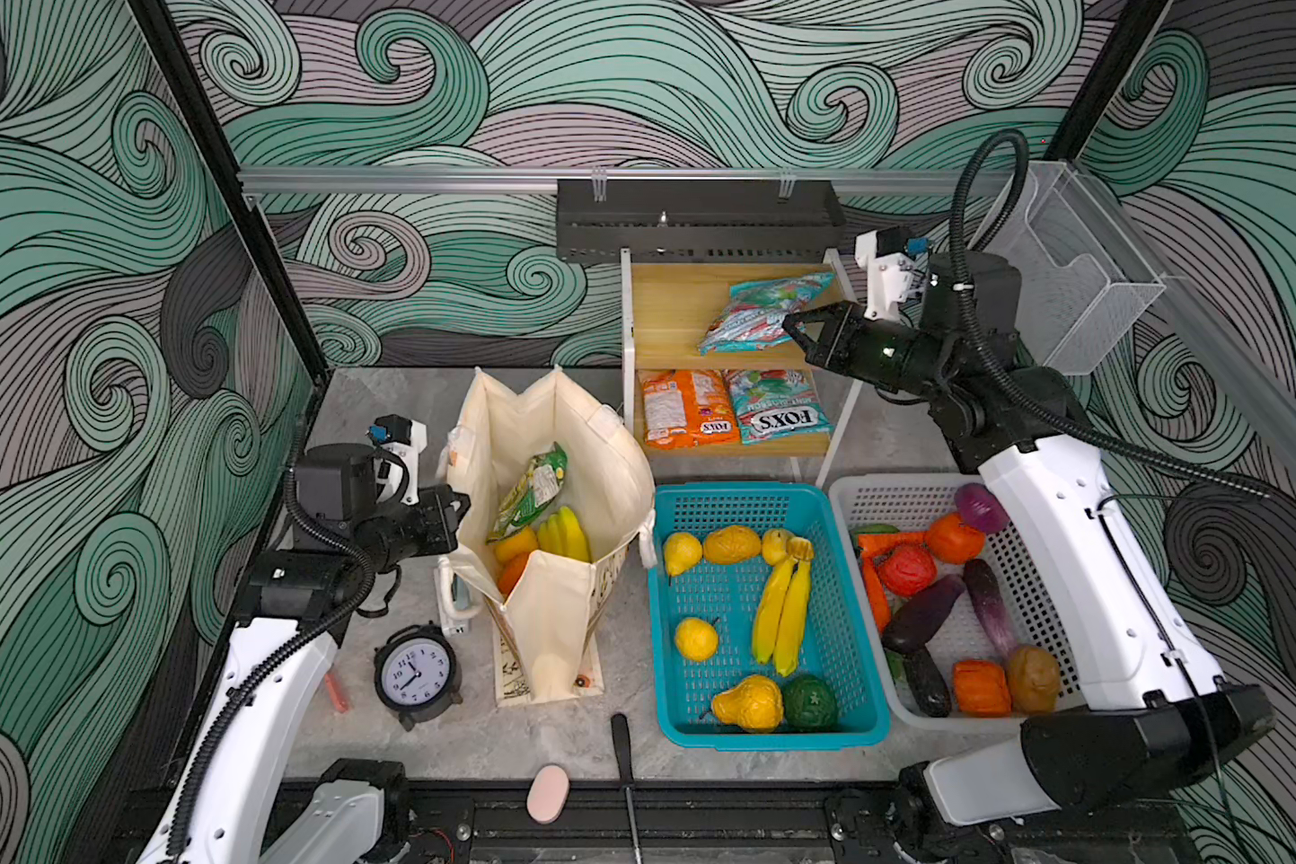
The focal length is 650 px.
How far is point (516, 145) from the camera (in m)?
0.95
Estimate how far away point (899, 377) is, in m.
0.58
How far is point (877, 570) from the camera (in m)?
0.93
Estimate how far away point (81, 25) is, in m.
0.71
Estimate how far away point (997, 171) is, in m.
0.97
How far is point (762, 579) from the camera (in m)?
0.95
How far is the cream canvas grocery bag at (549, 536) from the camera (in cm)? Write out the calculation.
Edges: (549, 372), (549, 701)
Real span ≈ 42.8 cm
Span in pixels = 701 − 372 = 329 px
Distance = focal length × real span / span in pixels = 650 × 42.8 / 329 = 84.6 cm
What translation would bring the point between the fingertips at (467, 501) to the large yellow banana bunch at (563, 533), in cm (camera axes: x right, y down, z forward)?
10.2, 6.6, 16.8
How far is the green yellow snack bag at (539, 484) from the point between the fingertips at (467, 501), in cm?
19.3
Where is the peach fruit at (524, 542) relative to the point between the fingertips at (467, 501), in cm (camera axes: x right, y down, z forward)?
4.6, 7.9, 17.8
